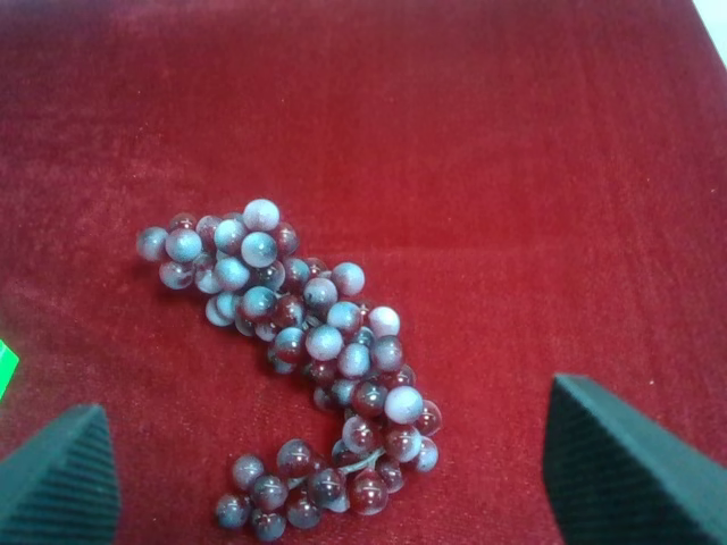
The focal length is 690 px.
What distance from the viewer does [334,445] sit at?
1.173ft

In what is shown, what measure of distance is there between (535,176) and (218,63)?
0.256 m

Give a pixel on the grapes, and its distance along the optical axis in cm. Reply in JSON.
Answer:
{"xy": [324, 343], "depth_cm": 34.1}

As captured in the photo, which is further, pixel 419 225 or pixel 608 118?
pixel 608 118

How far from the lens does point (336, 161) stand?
47.9cm

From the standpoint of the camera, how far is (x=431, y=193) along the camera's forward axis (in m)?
0.463

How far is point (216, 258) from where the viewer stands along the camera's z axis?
38.1 centimetres

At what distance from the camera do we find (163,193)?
46.7cm

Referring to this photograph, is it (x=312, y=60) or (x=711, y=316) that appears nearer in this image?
(x=711, y=316)

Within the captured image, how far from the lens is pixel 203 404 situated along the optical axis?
0.385 metres

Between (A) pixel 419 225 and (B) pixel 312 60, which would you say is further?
(B) pixel 312 60

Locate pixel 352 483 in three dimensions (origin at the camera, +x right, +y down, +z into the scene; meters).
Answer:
(-0.009, 0.095, 0.337)

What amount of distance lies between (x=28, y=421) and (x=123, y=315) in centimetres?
7.7

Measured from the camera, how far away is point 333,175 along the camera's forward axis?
473 mm

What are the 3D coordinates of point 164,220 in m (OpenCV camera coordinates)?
(-0.134, -0.043, 0.455)

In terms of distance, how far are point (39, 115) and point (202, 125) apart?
0.121 meters

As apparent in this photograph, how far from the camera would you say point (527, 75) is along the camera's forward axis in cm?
52.3

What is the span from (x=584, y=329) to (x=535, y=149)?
14.3cm
